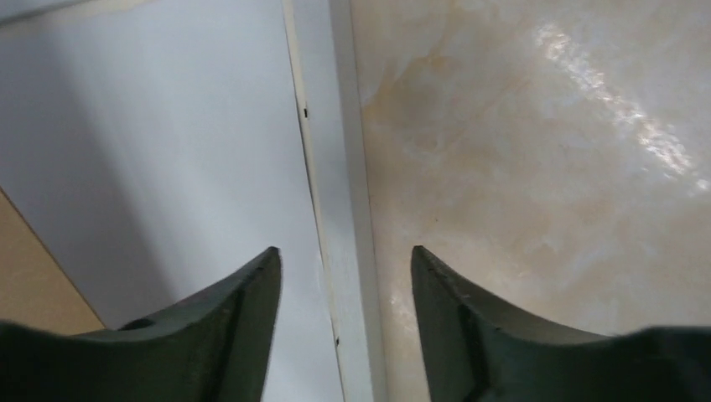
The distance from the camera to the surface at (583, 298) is one hundred eighty-two millimetres.
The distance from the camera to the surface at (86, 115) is two hundred sixty-three millimetres.
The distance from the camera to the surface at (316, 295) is two hundred forty millimetres.
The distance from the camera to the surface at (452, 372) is eighty-nine millimetres.
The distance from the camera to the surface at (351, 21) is one hundred eighty millimetres.
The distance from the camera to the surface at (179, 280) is two hundred eighty-two millimetres.
